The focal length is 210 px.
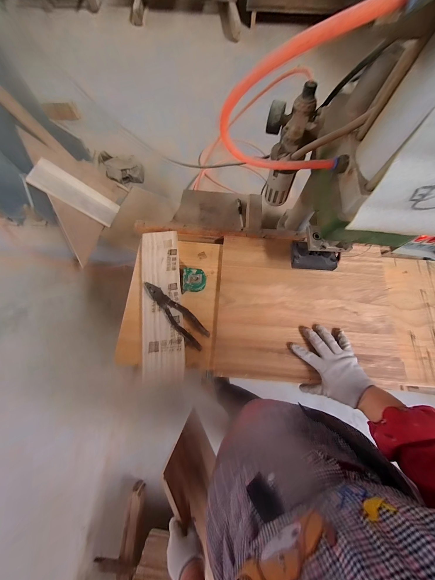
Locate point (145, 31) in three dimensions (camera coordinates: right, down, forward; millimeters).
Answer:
(-599, -2162, 1771)

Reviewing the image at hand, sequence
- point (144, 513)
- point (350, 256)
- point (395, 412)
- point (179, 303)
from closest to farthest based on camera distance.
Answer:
point (395, 412)
point (179, 303)
point (350, 256)
point (144, 513)

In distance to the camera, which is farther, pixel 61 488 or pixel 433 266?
pixel 61 488

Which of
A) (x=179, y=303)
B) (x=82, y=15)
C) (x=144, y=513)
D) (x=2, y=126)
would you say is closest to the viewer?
(x=179, y=303)

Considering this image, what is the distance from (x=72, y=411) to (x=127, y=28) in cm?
285.0

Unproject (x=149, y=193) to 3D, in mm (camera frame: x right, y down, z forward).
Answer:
(-379, -538, 1185)

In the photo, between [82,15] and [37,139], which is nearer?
[37,139]

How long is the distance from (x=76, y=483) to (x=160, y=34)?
3.197 meters

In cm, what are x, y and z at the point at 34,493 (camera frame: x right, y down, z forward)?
(-80.8, 89.9, 93.4)

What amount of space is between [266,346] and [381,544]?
0.314 m

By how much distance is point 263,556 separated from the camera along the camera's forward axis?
0.219m

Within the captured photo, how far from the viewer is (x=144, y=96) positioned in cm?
125.5

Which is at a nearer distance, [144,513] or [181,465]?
[181,465]

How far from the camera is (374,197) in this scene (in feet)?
0.766

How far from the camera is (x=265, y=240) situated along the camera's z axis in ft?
1.817

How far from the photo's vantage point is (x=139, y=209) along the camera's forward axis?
113.9 cm

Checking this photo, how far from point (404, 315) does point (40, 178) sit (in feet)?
4.695

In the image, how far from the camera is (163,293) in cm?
49.9

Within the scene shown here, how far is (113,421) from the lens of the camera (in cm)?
114.7

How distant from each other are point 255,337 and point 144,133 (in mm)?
1551

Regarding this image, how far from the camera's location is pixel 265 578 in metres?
0.197

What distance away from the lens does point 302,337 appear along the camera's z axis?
481 millimetres

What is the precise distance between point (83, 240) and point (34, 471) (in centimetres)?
107.6
